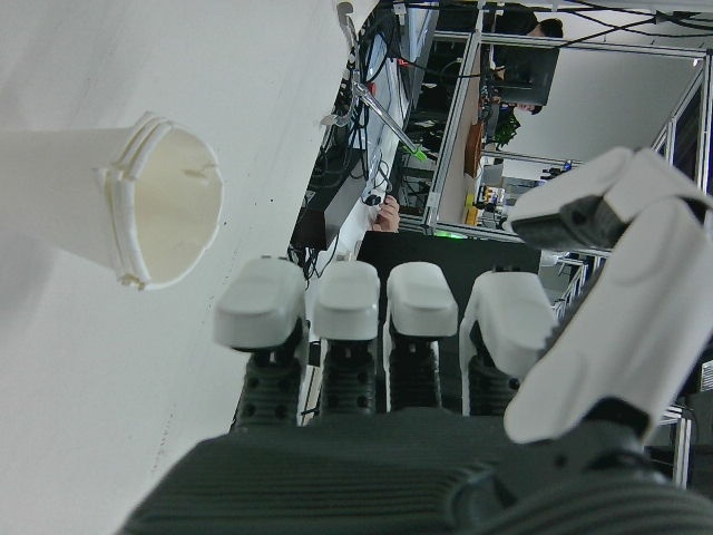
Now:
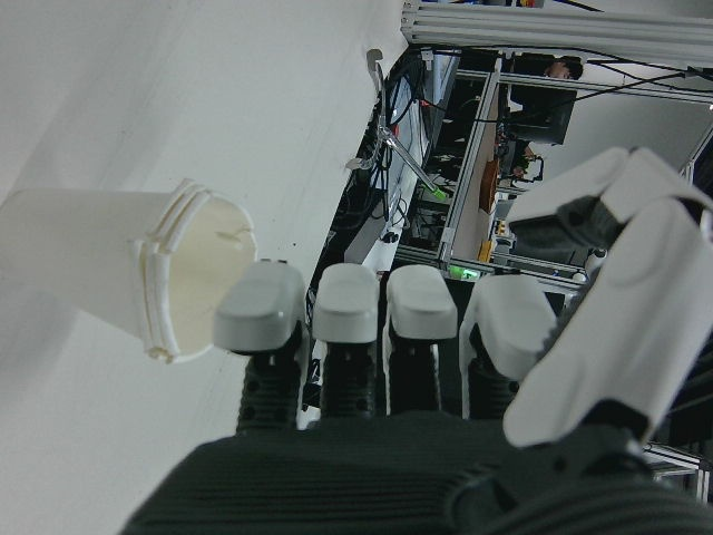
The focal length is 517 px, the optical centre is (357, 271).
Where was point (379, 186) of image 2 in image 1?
[357, 146]
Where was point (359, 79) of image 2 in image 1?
[330, 33]
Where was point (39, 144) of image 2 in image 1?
[3, 88]
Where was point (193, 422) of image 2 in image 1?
[179, 372]
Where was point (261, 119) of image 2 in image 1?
[229, 71]
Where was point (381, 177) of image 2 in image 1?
[359, 136]
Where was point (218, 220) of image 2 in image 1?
[184, 156]
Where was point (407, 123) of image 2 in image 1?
[384, 81]
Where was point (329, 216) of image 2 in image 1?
[306, 174]
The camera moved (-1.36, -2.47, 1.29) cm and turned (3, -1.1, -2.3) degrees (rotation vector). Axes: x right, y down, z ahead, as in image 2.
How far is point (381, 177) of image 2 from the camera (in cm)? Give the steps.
Same point in image 1: (359, 136)
Lens distortion: small
With the camera's turn undone = (359, 136) rotated by (-3, 1.1, 2.3) degrees = (374, 165)
Parallax in y = 165 - 177 = -12 px
Pixels from centre = 165 - 271 = -106 px
Depth = (focal length * move down - pixels from centre * move ahead) / parallax = (517 * (-2.47) - (-106) * 1.29) / (-12) = (-1276.99 - (-136.74)) / (-12) = -1140.25 / (-12) = 95.0 cm
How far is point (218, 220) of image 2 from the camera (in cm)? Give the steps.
Same point in image 1: (184, 156)
Lens distortion: small
With the camera's turn undone = (184, 156) rotated by (-3, 1.1, 2.3) degrees = (201, 178)
Parallax in y = 178 - 220 = -42 px
Pixels from centre = 178 - 271 = -93 px
Depth = (focal length * move down - pixels from centre * move ahead) / parallax = (517 * (-2.47) - (-93) * 1.29) / (-42) = (-1276.99 - (-119.97)) / (-42) = -1157.02 / (-42) = 27.5 cm
